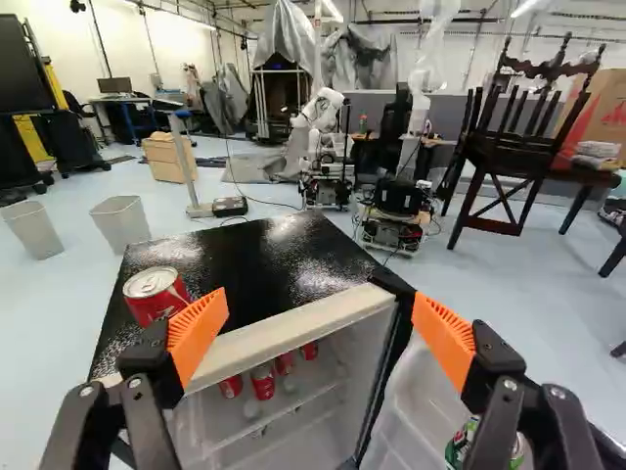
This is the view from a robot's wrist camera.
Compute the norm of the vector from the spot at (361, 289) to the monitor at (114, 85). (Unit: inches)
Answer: Somewhere around 277.5 inches.
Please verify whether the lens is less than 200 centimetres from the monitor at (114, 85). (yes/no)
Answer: no
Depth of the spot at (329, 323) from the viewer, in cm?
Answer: 34.8 centimetres, roughly.
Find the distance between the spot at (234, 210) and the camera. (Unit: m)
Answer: About 2.450 metres from the camera.
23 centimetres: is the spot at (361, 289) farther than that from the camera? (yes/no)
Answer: yes
